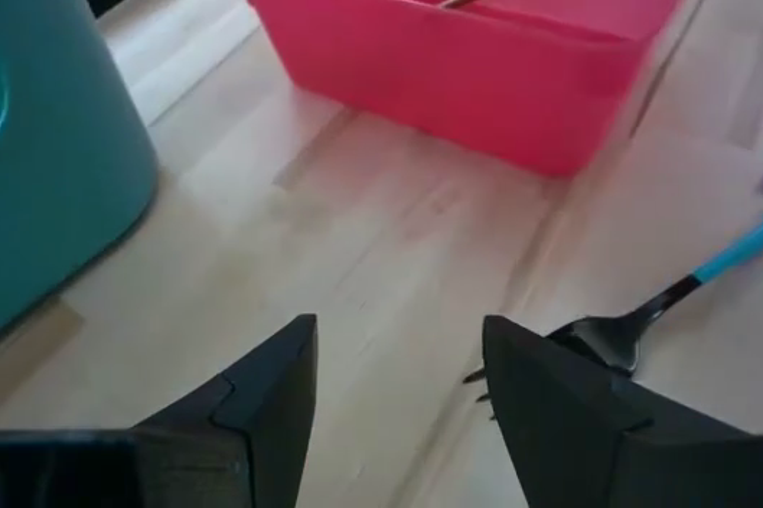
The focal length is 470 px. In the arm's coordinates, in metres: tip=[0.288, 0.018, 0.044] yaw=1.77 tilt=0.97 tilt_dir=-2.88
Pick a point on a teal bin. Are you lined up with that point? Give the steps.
Teal bin: pixel (26, 159)
Spot straight below the gripper: (407, 410)
Gap right in the picture ≈ -0.126 m
Gap up in the picture ≈ 0.071 m
Picture right, in the arm's axes = (cos(yaw), sin(yaw)) = (cos(1.77), sin(1.77)) = (-0.198, 0.980)
Picture up, in the arm's axes = (-sin(yaw), cos(yaw)) = (-0.980, -0.198)
Move = gap right × picture right + gap up × picture up = -0.126 × (-0.198, 0.980) + 0.071 × (-0.980, -0.198) = (-0.045, -0.138) m
New position = tip + move = (0.288, 0.018) + (-0.045, -0.138) = (0.243, -0.120) m
Distance to move = √((-0.045)² + (-0.138)²) = 0.145 m
Lined up (within 0.02 m)? 0.145 ≥ 0.02, so no
